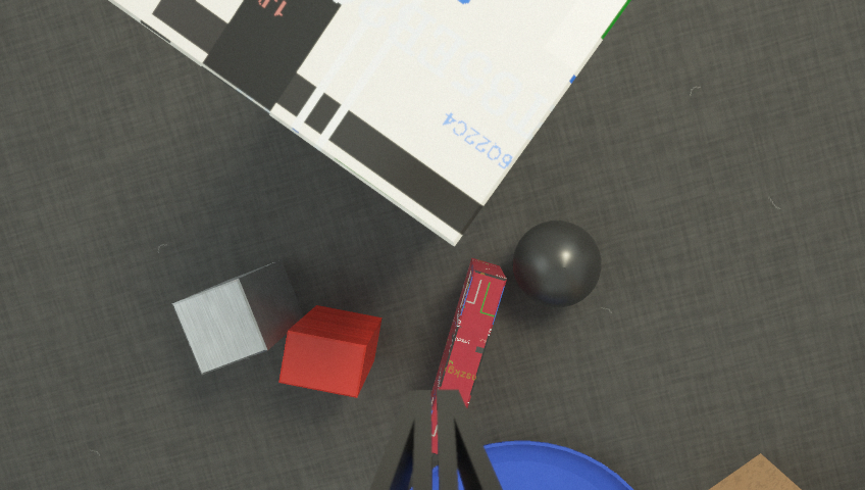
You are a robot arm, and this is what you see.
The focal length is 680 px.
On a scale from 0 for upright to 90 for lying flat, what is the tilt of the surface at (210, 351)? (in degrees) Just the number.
90
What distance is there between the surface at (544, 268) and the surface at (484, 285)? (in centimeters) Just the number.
3
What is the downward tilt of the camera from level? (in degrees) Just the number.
84
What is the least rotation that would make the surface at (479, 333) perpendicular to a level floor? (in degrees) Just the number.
90
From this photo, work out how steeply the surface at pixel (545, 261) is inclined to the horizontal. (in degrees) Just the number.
24
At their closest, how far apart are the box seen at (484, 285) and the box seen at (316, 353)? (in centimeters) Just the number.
3
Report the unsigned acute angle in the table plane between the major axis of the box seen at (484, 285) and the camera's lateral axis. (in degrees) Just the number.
74
